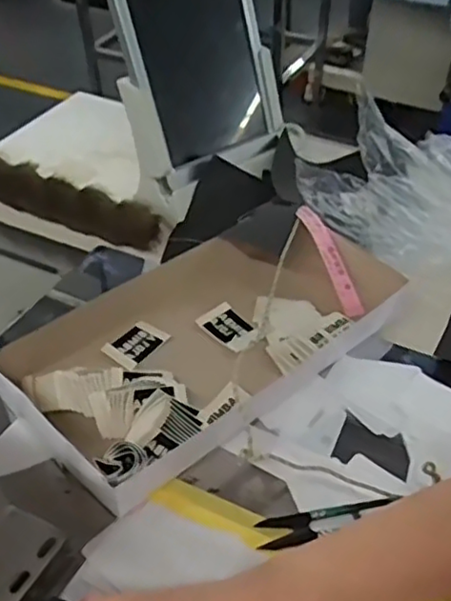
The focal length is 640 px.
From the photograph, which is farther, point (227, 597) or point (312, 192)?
point (312, 192)

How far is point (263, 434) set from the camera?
1.516 feet

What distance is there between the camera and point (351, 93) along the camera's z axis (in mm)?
2743

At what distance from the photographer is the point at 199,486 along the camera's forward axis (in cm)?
43.0

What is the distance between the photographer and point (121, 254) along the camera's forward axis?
635 mm

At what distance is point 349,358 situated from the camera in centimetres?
52.1

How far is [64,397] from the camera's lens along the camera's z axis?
0.47 metres

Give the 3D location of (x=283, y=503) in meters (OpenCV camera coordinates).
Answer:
(0.039, 0.136, 0.415)

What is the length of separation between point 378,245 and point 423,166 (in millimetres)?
95

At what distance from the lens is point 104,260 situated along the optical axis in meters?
0.63

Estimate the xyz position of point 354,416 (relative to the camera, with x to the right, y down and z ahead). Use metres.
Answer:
(0.098, 0.089, 0.477)

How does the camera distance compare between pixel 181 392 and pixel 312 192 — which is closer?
pixel 181 392

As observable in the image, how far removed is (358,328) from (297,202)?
0.16m

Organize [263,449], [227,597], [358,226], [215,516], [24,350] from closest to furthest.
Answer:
[227,597]
[215,516]
[263,449]
[24,350]
[358,226]

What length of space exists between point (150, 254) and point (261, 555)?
1.126 ft

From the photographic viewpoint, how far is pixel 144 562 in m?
0.39

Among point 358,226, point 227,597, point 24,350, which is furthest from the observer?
point 358,226

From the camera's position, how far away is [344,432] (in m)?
0.47

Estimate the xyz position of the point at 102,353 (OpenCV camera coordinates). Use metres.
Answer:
(-0.099, 0.045, 0.526)

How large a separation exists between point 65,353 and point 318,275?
230 millimetres

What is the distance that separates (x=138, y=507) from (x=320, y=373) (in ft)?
0.61

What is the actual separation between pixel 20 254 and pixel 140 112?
0.17m

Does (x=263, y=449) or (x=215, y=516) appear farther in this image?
(x=263, y=449)
